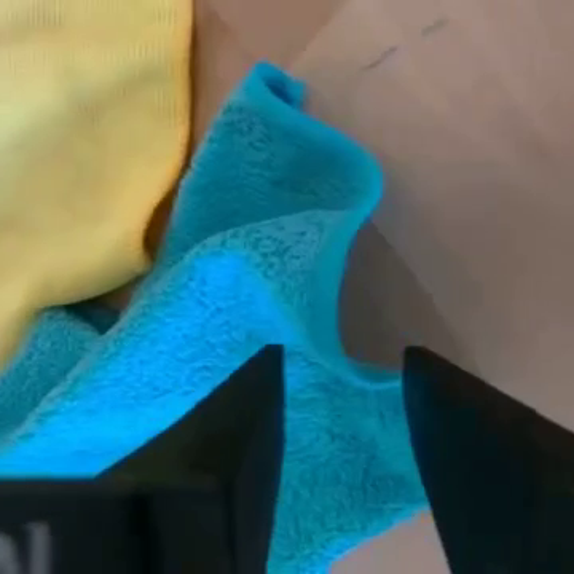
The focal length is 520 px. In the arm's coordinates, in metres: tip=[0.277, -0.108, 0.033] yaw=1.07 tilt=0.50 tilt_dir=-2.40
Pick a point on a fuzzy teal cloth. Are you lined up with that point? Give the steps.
Fuzzy teal cloth: pixel (228, 303)
Spot straight below the gripper: (410, 325)
Gap right in the picture: about -0.039 m
Gap up in the picture: about 0.008 m
Picture right, in the arm's axes = (cos(yaw), sin(yaw)) = (cos(1.07), sin(1.07)) = (0.480, 0.877)
Picture up, in the arm's axes = (-sin(yaw), cos(yaw)) = (-0.877, 0.480)
Move = gap right * picture right + gap up * picture up = -0.039 * (0.480, 0.877) + 0.008 * (-0.877, 0.480) = (-0.026, -0.030) m
New position = tip + move = (0.277, -0.108) + (-0.026, -0.030) = (0.251, -0.138) m
Distance to move = sqrt((-0.026)^2 + (-0.030)^2) = 0.040 m
Lined up (within 0.02 m)? 0.040 >= 0.02, so no
